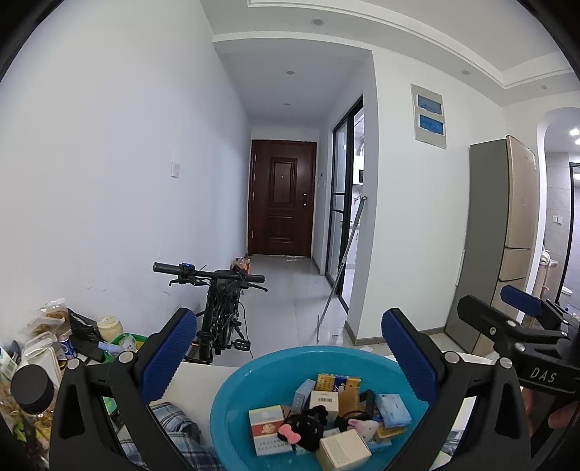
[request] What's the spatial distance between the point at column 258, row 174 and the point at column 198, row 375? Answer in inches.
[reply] 151.8 inches or so.
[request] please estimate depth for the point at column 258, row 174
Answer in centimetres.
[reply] It's roughly 391.0 centimetres from the lens.
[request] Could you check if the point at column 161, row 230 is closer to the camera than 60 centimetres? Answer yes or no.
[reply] no
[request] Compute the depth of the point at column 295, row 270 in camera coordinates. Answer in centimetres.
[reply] Depth: 353.5 centimetres.
